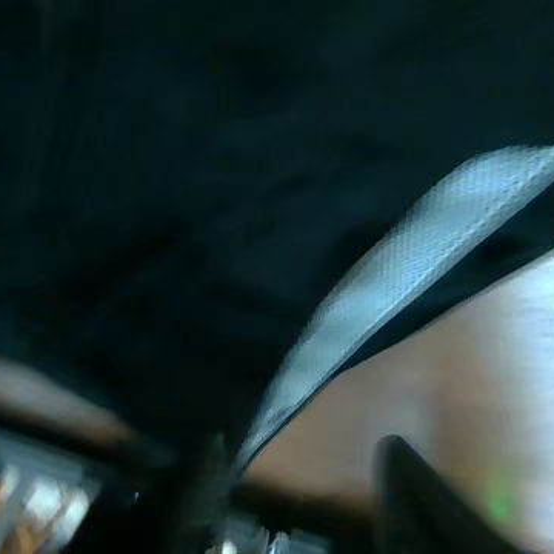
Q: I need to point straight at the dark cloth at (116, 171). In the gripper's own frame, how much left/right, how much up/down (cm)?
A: 6.5 cm left, then 3.2 cm up
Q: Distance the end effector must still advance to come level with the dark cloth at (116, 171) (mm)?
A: 102 mm
